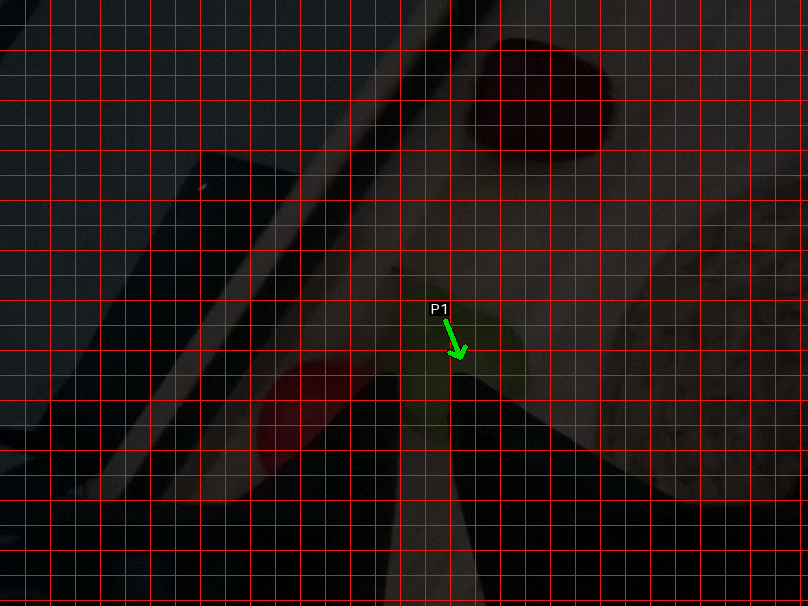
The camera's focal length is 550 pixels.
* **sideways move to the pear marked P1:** Right 30 millimeters.
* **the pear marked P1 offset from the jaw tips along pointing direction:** 164 millimeters.
